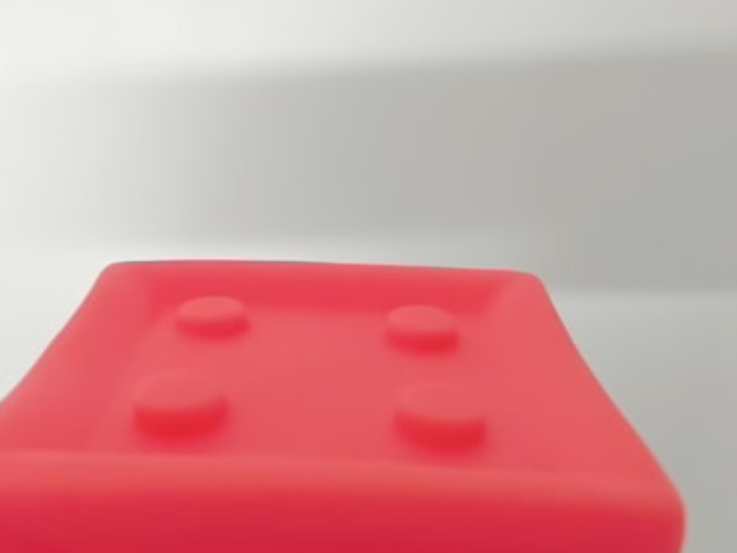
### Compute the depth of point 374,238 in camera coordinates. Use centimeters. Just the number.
23.8

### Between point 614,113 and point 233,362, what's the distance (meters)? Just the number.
0.171

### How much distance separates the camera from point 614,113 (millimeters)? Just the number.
231

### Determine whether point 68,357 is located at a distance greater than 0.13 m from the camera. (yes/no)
No.

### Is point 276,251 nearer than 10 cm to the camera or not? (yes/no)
No.

